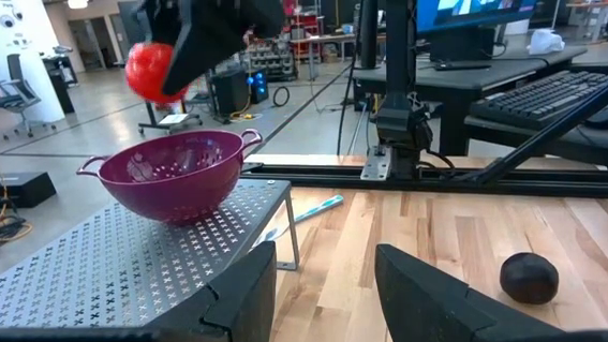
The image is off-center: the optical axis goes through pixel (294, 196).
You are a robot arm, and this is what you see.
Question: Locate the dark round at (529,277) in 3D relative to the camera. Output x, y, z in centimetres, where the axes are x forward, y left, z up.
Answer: (37.8, -25.8, -8.9)

